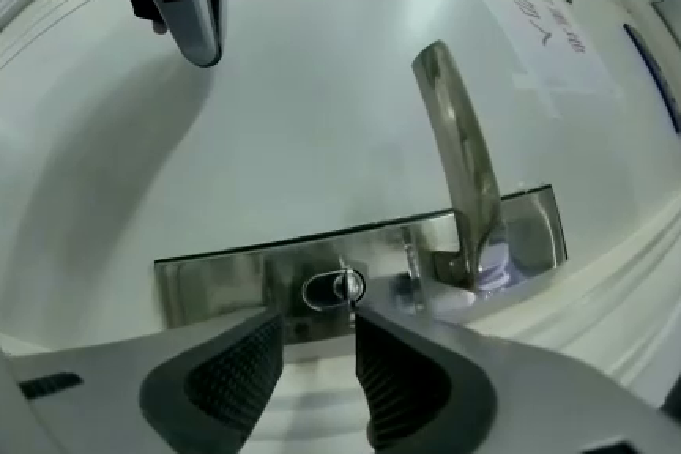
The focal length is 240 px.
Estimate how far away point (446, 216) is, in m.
0.156
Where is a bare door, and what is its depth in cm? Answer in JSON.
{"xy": [109, 163], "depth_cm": 17.3}
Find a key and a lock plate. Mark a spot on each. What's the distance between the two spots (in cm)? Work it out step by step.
Key: at (336, 289), depth ≈ 14.4 cm
Lock plate: at (221, 278), depth ≈ 15.0 cm
Offset across the image ≈ 7.7 cm
Depth offset = 15.0 - 14.4 = 0.6 cm
Total distance = sqrt(offset across the image^2 + depth offset^2) = sqrt(7.7^2 + 0.6^2) = 7.7 cm
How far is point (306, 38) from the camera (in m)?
0.193
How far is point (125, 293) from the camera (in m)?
0.149
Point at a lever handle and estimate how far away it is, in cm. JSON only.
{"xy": [454, 156], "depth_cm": 10.6}
